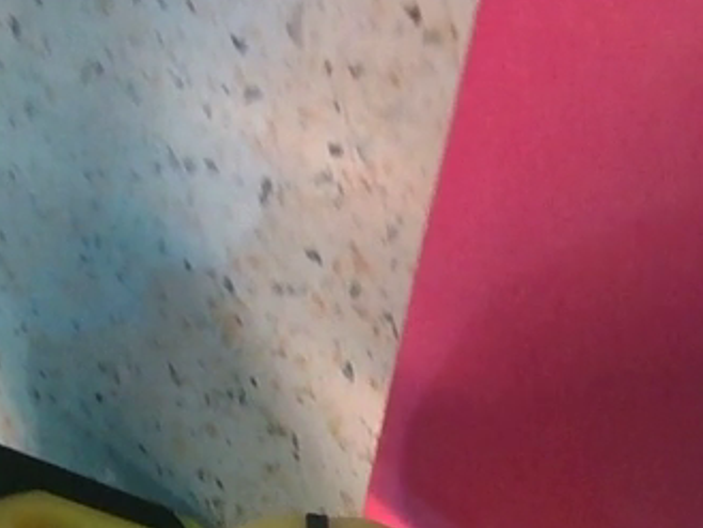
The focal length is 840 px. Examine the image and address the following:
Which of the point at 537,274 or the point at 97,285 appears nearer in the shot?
the point at 537,274

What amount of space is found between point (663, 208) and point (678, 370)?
16mm

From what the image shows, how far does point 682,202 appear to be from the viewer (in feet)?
0.247

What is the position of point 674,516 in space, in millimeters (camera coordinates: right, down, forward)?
(32, 25, 86)

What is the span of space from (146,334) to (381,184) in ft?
0.200

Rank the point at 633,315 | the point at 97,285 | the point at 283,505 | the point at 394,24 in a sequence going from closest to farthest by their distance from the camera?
the point at 633,315
the point at 394,24
the point at 283,505
the point at 97,285

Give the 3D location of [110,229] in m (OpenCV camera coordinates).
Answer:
(-0.044, -0.006, 0.151)

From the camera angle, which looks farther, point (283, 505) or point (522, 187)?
point (283, 505)

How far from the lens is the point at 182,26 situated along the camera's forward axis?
129mm

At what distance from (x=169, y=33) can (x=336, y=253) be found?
0.046m

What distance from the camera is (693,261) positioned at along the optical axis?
0.076 metres

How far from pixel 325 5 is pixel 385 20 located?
0.010 metres

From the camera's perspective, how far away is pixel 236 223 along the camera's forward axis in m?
0.130

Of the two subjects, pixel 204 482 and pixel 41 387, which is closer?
pixel 204 482

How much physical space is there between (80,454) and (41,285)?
0.118 feet

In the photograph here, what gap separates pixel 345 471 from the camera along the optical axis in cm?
12.4

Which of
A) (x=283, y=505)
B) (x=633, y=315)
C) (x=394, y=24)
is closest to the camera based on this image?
(x=633, y=315)

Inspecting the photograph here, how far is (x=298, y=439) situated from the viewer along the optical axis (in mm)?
129

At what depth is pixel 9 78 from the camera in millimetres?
164

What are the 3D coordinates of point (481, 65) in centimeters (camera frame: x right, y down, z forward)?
(1.5, -2.3, 9.8)

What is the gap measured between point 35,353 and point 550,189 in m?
0.127

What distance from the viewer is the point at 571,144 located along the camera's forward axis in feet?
0.282

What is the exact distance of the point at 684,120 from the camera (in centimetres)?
7.4
